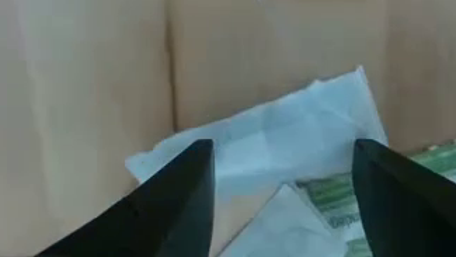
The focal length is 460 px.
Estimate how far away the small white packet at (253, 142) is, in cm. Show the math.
Physical span ≈ 2.0 cm
Opposite edges: (243, 112), (269, 186)
Apparent span = sqrt((269 - 243)^2 + (186 - 112)^2) = 78 px
Depth = focal length * physical span / apparent span = 460 * 2.0 / 78 = 11.8 cm
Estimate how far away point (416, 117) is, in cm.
10.4
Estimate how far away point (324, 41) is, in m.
0.103
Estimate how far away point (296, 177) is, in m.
0.112
